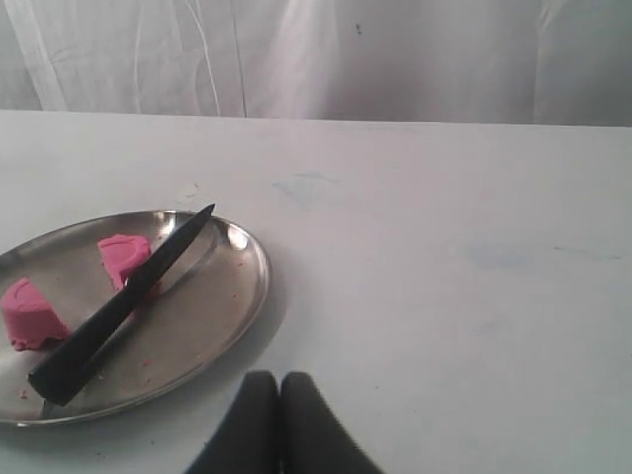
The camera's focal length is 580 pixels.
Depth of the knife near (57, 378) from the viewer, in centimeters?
Roughly 35.0cm.
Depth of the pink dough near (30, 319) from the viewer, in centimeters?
Roughly 40.9cm.
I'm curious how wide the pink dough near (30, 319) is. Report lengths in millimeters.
Roughly 34mm.
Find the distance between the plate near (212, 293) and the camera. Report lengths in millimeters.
Roughly 439mm.
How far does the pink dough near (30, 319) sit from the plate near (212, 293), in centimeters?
Roughly 12.9cm.
